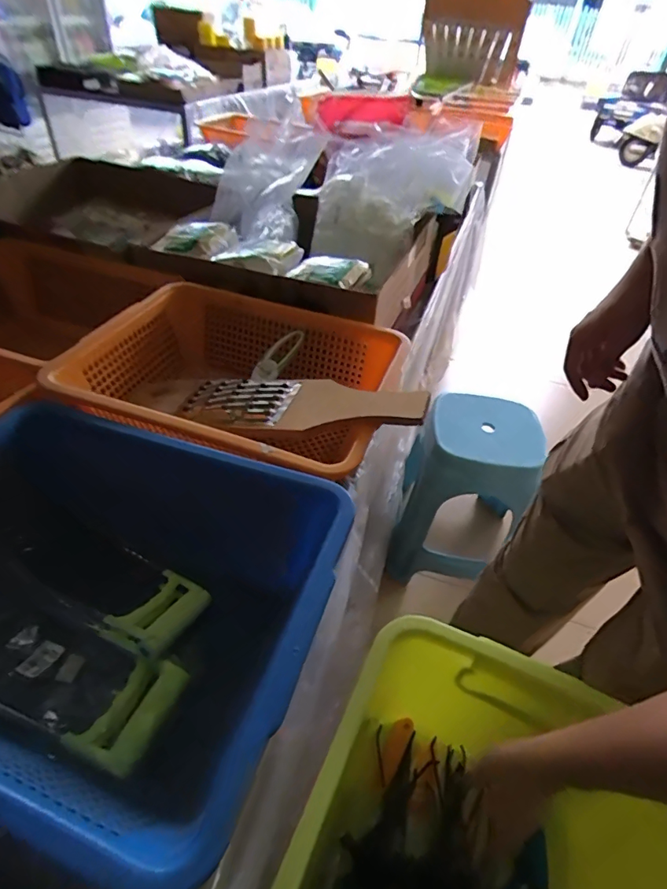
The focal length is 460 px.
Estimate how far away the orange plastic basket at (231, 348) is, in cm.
57.9
